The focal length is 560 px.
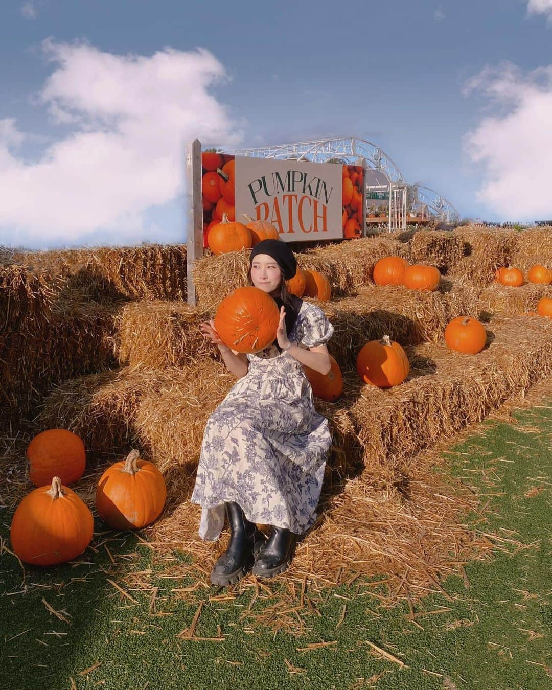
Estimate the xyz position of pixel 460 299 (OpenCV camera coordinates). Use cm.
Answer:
(214, -53, 646)

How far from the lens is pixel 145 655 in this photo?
2.18 meters

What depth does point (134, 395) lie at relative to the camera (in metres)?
4.22

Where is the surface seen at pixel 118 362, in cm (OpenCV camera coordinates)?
(-141, 15, 500)

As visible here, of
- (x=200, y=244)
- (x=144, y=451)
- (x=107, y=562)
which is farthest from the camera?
(x=200, y=244)

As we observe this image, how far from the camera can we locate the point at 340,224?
7547 millimetres

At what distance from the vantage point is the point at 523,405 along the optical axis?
5477 millimetres

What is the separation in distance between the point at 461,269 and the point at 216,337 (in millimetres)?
7743

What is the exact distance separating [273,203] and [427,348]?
7.84 ft

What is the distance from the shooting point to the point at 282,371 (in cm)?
317

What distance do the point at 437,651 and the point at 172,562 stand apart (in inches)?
51.8

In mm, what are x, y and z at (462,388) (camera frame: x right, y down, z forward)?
(1592, 372, 4754)

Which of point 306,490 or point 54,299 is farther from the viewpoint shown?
point 54,299

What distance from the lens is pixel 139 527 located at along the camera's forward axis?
10.3ft

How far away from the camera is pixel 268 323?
9.90 feet

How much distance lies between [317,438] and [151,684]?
5.03ft

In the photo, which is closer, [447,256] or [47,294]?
[47,294]

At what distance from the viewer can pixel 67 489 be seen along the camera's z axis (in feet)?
9.77

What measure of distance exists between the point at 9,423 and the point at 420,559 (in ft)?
11.0

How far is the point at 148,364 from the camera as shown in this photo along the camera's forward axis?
15.6ft

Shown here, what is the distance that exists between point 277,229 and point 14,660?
5.13 metres

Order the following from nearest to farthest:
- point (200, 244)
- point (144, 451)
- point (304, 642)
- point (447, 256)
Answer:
point (304, 642) < point (144, 451) < point (200, 244) < point (447, 256)

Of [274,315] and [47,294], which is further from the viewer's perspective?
[47,294]
